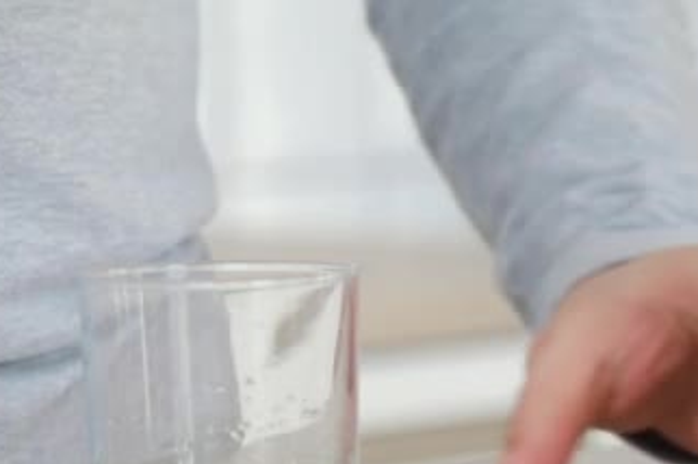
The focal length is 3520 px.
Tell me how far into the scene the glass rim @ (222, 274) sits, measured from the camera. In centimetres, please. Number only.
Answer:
100.0
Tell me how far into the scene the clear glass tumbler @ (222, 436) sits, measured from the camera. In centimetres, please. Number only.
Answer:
97.4
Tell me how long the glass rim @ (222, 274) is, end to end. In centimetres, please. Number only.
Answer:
7.8
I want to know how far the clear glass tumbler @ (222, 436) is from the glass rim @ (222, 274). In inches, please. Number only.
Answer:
2.1
